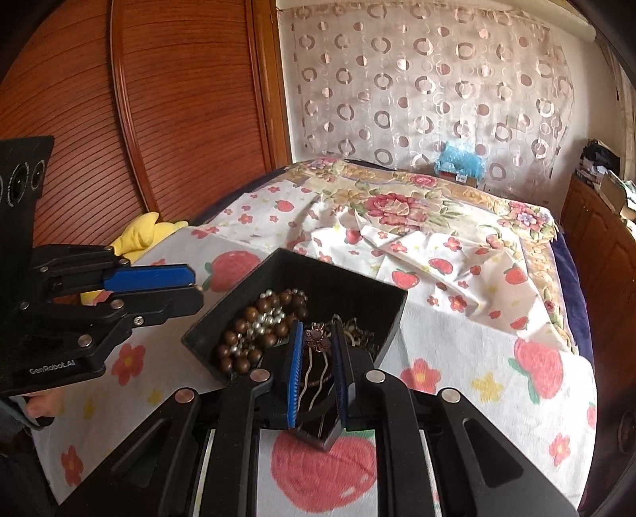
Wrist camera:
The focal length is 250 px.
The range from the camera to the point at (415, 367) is 19 cm.
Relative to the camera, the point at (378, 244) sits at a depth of 75 cm.
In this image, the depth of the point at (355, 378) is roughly 8 cm.
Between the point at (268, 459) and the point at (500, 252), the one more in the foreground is the point at (268, 459).
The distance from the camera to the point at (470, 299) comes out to 55 cm.
